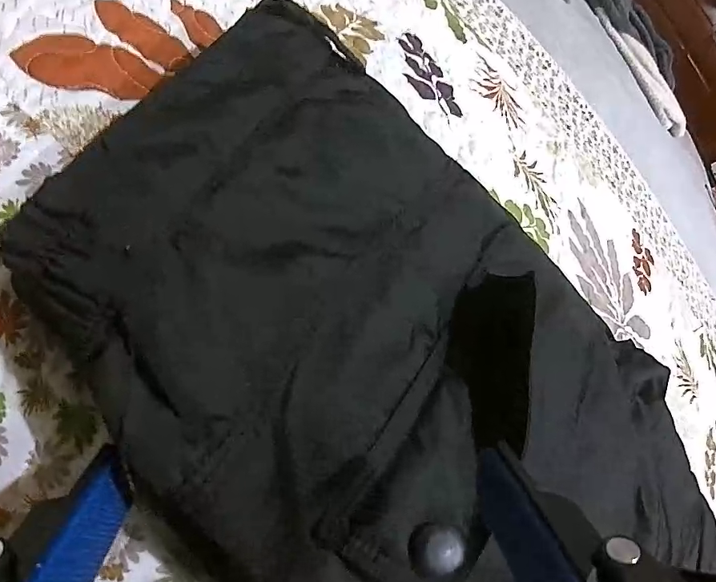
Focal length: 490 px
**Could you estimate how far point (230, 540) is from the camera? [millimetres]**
95

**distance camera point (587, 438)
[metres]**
0.202

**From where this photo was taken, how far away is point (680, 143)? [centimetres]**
124.6

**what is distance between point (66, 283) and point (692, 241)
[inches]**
40.3

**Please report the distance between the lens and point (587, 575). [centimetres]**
6.6

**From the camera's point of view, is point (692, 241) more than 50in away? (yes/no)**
no

